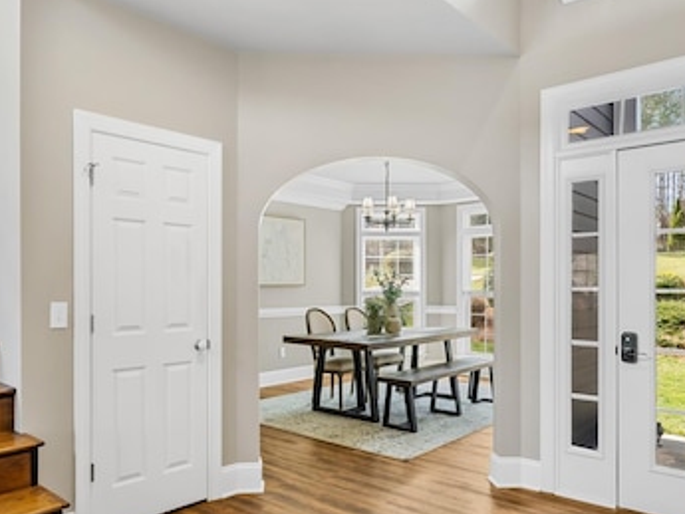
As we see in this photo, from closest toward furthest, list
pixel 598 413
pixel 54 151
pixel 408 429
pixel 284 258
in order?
pixel 54 151, pixel 598 413, pixel 408 429, pixel 284 258

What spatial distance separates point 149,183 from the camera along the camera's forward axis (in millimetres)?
3279

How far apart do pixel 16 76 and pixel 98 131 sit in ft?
1.41

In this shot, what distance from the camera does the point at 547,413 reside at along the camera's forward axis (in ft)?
11.9

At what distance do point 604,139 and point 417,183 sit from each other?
5.30 metres

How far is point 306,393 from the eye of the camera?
22.8 feet

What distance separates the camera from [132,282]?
318cm

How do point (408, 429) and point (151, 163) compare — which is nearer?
point (151, 163)

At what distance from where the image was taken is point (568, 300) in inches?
142

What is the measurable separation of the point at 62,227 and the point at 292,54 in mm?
1795

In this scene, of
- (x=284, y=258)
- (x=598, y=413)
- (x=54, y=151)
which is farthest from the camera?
(x=284, y=258)

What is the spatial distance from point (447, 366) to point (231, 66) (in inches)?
140

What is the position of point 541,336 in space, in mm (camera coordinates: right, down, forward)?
(1220, 496, 3663)

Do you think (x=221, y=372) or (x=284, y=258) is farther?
(x=284, y=258)

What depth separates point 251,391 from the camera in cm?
375

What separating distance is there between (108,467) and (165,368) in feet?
1.95

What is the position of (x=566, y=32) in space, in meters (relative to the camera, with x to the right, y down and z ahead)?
(1.33, -1.33, 3.64)

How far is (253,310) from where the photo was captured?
3.78 meters

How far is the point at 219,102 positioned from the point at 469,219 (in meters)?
5.66

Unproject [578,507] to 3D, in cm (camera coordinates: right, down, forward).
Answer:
(137, 146, 341)

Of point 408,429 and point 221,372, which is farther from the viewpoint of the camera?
point 408,429

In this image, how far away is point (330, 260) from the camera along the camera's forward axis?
8.66 meters

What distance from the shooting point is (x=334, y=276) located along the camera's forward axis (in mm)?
8714
